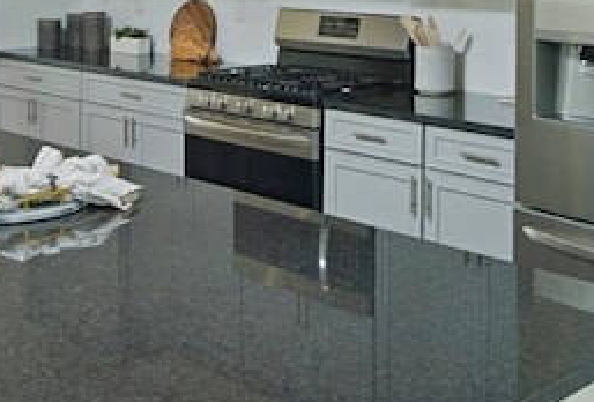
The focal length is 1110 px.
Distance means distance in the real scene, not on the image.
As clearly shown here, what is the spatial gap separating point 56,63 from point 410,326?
4.06 m

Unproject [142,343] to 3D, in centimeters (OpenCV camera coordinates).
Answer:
(-21, 19, 150)

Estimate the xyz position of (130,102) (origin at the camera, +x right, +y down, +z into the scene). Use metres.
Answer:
(-0.76, -0.45, 4.97)

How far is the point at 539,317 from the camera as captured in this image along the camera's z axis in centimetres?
169

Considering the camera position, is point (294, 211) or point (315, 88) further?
point (315, 88)

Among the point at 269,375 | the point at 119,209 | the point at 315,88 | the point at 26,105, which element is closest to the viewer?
the point at 269,375

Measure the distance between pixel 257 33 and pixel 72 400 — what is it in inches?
158

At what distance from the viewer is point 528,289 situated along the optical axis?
5.98ft

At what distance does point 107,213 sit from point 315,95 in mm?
2007

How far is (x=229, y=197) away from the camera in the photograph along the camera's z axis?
2.39 m

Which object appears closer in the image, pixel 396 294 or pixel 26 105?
pixel 396 294

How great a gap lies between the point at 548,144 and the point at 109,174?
1479mm

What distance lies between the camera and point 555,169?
10.7 ft

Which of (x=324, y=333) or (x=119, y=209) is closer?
(x=324, y=333)

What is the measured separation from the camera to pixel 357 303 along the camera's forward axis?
172 centimetres

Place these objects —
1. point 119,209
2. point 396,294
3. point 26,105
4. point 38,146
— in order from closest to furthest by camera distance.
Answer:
point 396,294 < point 119,209 < point 38,146 < point 26,105

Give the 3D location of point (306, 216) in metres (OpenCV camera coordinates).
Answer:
(0.02, 0.03, 2.26)

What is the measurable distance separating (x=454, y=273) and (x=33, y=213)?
0.80 m

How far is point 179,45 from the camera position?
540 cm

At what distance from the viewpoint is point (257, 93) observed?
170 inches

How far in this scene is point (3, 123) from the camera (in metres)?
5.77

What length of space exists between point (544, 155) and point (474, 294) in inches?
62.4

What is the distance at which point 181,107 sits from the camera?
473cm
